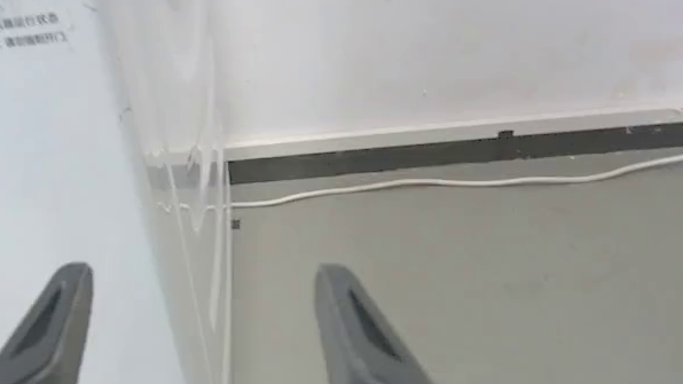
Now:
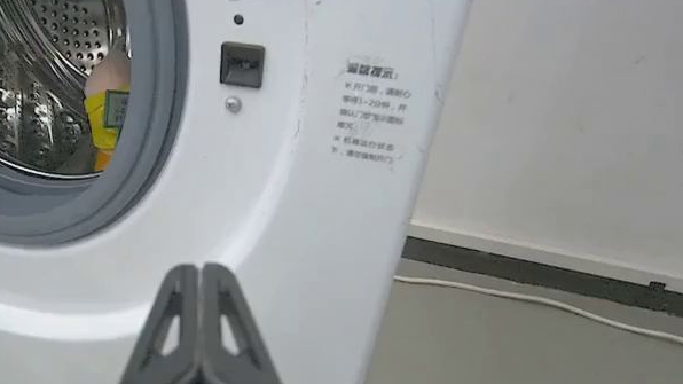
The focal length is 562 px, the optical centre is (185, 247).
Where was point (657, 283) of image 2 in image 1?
[505, 132]
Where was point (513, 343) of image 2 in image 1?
[388, 233]
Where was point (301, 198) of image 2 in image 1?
out of view
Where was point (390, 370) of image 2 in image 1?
[274, 300]
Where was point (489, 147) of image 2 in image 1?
[307, 42]
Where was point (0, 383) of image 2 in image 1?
out of view
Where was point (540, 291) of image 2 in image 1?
[401, 175]
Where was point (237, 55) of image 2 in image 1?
out of view
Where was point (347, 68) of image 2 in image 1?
out of view
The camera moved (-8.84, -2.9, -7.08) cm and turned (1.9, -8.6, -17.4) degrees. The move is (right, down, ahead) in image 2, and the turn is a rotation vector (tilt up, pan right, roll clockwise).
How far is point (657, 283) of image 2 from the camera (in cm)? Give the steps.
Same point in image 1: (505, 132)
Lens distortion: too large to triangulate
Estimated depth ≈ 76.4 cm
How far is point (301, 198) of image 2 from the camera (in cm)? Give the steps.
Same point in image 1: out of view, so can't triangulate
Estimated depth ≈ 29.7 cm
